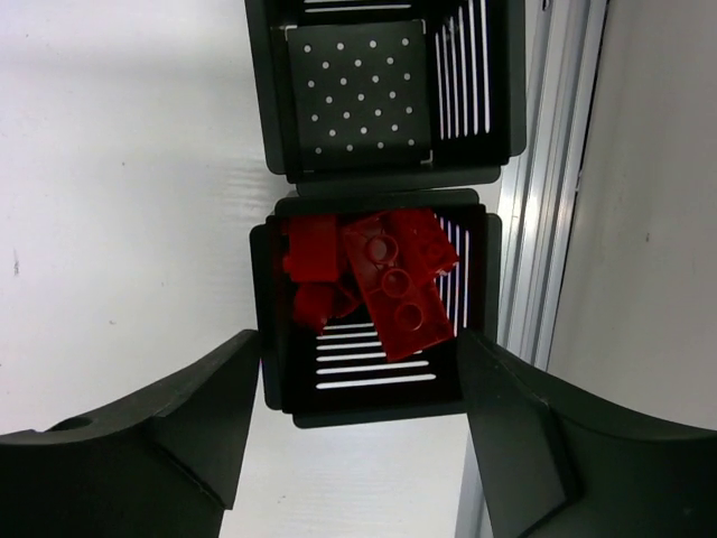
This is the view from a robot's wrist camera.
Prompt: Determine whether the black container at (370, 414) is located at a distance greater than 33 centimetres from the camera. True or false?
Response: false

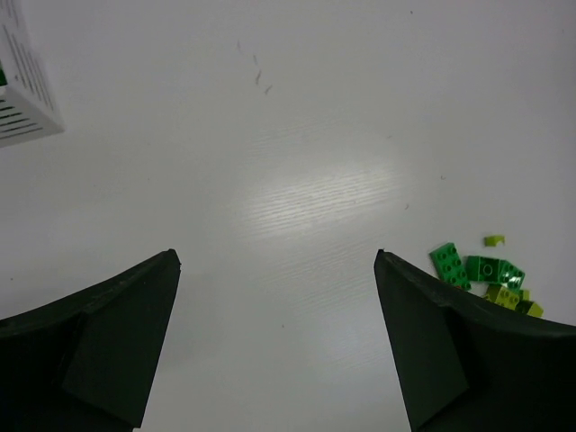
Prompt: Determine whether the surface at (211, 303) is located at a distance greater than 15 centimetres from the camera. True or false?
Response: true

